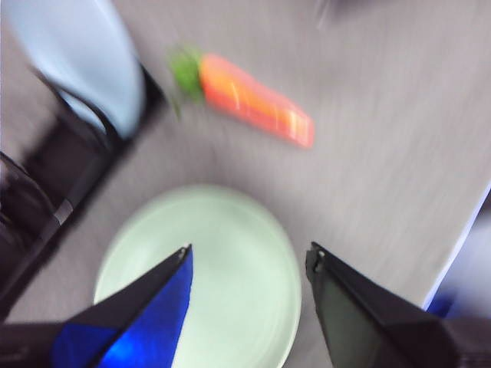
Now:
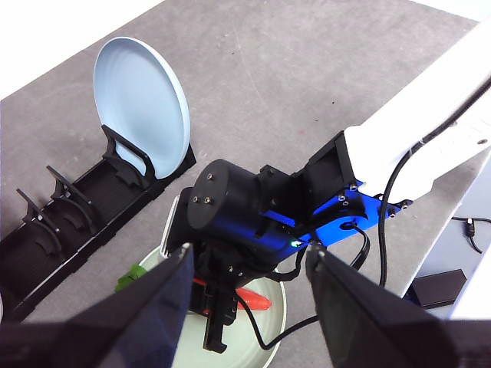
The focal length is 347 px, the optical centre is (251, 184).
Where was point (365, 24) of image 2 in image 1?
out of view
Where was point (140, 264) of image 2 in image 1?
[117, 250]
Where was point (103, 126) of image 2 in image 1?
[40, 80]
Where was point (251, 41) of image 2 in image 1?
out of view
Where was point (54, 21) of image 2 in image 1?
out of view
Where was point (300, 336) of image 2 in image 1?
hidden
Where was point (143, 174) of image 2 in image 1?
[103, 133]
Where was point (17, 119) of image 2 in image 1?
out of view
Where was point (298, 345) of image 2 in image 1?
hidden
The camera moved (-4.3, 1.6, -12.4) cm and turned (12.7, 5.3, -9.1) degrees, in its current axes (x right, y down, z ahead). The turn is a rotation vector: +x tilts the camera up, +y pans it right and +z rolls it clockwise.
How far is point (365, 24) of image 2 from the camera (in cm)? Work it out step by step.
In image 1: out of view, so can't triangulate
Estimated depth ≈ 72.7 cm
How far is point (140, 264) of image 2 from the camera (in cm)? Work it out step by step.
In image 1: (117, 250)
Lens distortion: small
Without the rotation = (117, 250) rotated by (-12.7, -5.3, 9.1) degrees = (52, 311)
Shift in x = 52 - 140 = -88 px
Pixels from centre = 52 - 251 = -199 px
Depth = (focal length · move right - pixels from centre · move ahead) / shift = (347 · (-4.3) - (-199) · (-12.4)) / (-88) = (-1492.1 - 2467.6) / (-88) = -3959.7 / (-88) = 45.0 cm
